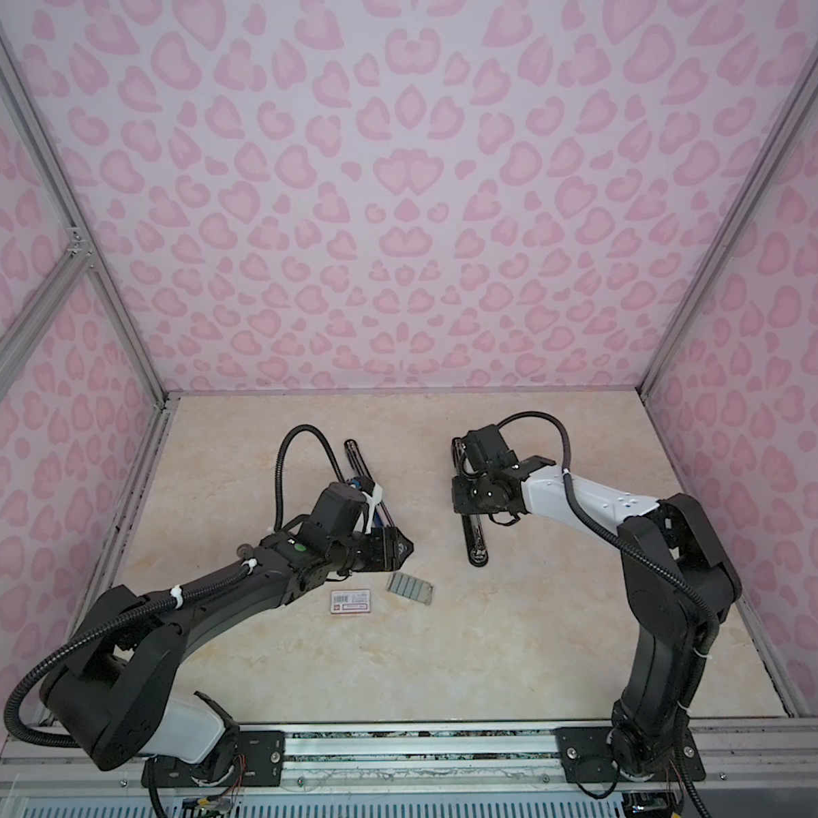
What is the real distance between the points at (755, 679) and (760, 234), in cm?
76.2
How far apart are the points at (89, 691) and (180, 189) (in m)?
0.80
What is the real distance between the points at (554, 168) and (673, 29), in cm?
22.7
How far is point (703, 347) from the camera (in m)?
1.07
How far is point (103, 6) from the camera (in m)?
0.71
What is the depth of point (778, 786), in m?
0.73
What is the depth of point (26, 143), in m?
0.80
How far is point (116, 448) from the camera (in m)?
1.09
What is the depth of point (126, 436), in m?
1.13
